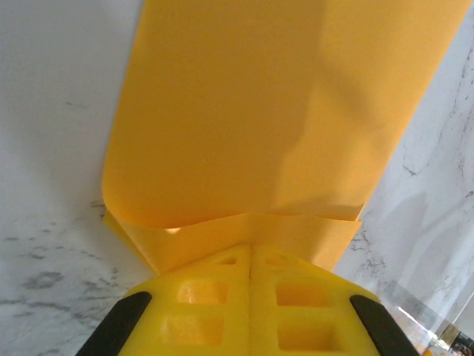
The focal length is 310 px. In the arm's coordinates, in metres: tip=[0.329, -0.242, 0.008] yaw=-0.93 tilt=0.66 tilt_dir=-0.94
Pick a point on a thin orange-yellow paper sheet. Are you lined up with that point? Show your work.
Thin orange-yellow paper sheet: at (273, 90)
Where the gripper would land, going straight down: (249, 260)
Gap right in the image ≈ 0.006 m
Gap up in the image ≈ 0.052 m
Image right, in the arm's axes = (cos(yaw), sin(yaw)) = (cos(-0.93), sin(-0.93)) = (0.598, -0.802)
Image up, in the arm's axes = (-sin(yaw), cos(yaw)) = (0.802, 0.598)
Move = gap right × image right + gap up × image up = 0.006 × (0.598, -0.802) + 0.052 × (0.802, 0.598) = (0.045, 0.026) m
Target = tip + move = (0.329, -0.242) + (0.045, 0.026) = (0.374, -0.216) m
Distance to move = √(0.045² + 0.026²) = 0.052 m
Lined up (within 0.02 m)? 0.052 ≥ 0.02, so no
